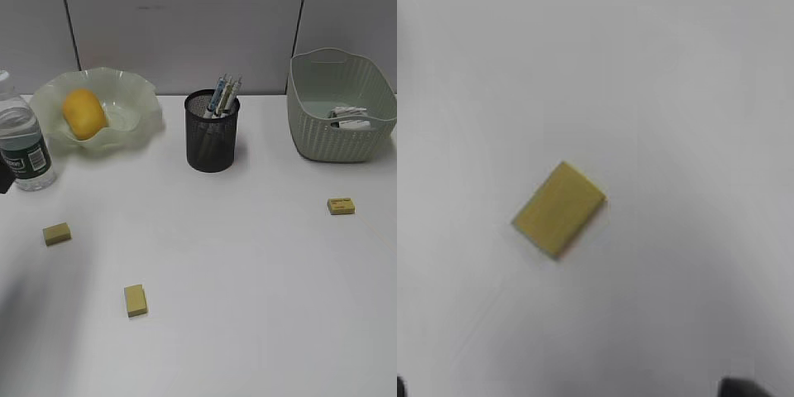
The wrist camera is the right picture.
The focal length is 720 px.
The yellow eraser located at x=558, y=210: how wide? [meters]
I'd estimate 0.032 m.
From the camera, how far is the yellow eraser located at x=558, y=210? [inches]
Its depth is about 10.5 in.
